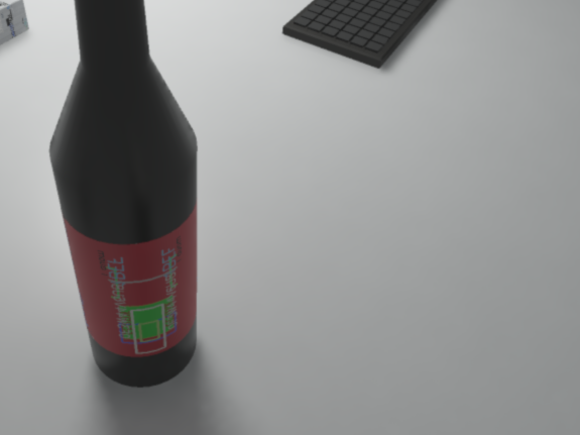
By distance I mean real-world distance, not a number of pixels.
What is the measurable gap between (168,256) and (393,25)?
0.544m

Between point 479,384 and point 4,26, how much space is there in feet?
2.013

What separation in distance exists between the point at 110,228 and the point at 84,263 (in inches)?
1.72

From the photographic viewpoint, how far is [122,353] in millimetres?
398

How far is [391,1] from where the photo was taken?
0.825 m

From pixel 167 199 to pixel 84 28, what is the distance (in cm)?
9.2

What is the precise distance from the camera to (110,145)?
28.6 cm

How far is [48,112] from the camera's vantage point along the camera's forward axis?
62.3 cm

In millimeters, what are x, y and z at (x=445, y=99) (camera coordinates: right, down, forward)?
(172, -131, 711)

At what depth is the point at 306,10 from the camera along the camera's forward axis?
793 millimetres

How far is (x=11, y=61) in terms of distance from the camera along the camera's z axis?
67.8 centimetres

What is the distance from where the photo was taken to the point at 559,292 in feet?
1.748

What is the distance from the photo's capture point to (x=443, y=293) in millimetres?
518

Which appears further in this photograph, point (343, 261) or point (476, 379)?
point (343, 261)

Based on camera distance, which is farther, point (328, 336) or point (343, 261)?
point (343, 261)

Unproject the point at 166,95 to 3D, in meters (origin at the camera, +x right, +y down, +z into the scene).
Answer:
(-0.059, -0.059, 0.299)

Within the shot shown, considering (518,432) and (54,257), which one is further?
(54,257)
